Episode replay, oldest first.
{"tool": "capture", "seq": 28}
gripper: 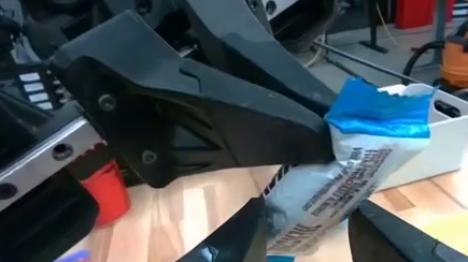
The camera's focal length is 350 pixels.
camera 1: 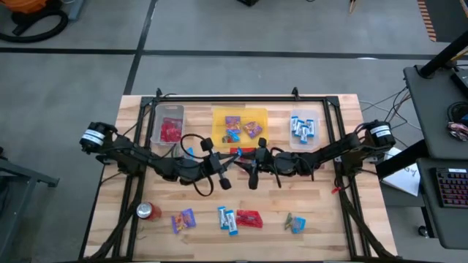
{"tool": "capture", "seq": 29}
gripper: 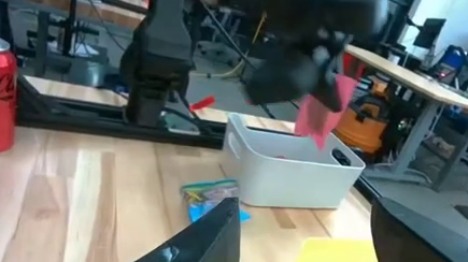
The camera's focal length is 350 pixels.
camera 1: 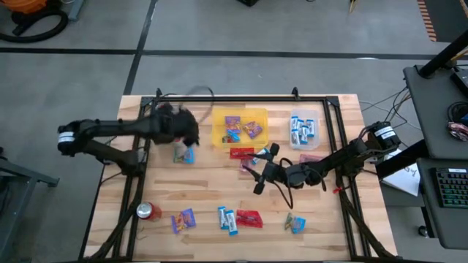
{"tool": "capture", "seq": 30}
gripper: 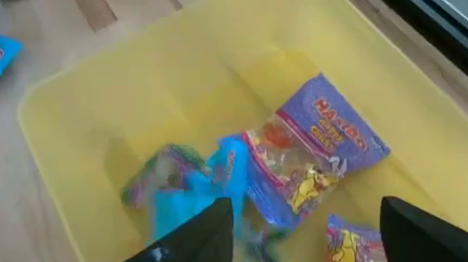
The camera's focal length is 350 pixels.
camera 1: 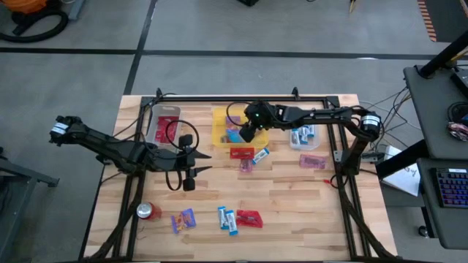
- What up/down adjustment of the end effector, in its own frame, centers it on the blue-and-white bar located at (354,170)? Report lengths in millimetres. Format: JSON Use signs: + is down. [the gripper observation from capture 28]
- {"down_mm": -22}
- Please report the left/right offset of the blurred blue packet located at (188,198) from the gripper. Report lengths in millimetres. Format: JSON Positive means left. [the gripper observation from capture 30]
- {"left_mm": 63}
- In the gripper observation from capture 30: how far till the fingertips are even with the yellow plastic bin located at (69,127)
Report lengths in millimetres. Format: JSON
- {"value_mm": 97}
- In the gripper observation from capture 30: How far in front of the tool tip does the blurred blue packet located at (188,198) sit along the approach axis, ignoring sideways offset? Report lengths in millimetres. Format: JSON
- {"value_mm": 78}
